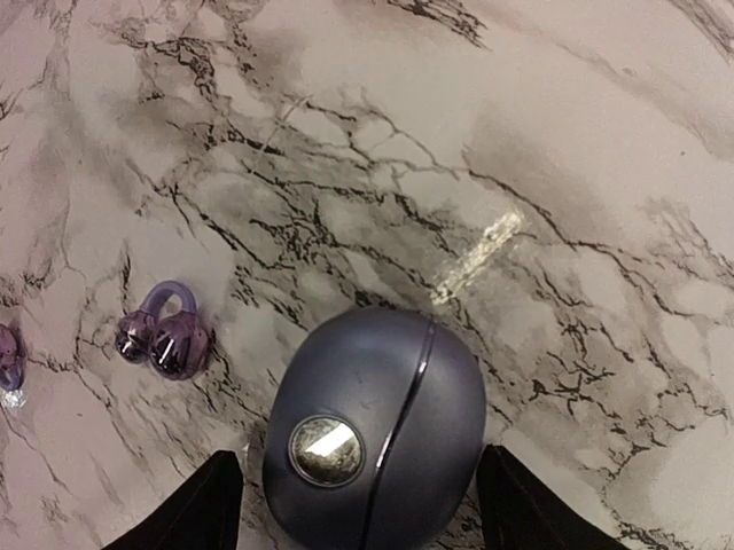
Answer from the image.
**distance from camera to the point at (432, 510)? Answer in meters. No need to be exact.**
Its depth is about 0.07 m.

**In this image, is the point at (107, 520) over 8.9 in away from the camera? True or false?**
false

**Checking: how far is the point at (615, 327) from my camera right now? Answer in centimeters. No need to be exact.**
Looks like 10 cm.

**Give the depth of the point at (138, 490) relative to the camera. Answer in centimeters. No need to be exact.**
I'd estimate 10 cm.

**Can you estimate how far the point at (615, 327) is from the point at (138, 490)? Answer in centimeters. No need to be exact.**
Approximately 16 cm.

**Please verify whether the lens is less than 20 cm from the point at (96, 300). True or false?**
true

